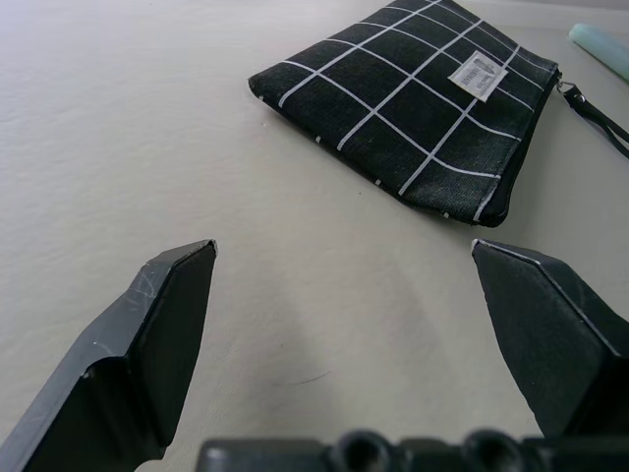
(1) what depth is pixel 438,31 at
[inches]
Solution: 9.7 in.
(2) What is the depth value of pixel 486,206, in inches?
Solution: 6.3 in.
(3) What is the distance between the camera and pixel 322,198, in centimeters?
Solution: 16.7 cm.
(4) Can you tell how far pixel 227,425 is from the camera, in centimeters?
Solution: 10.7 cm.
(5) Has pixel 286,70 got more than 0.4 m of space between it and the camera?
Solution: No.
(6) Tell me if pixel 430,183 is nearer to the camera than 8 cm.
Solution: No.
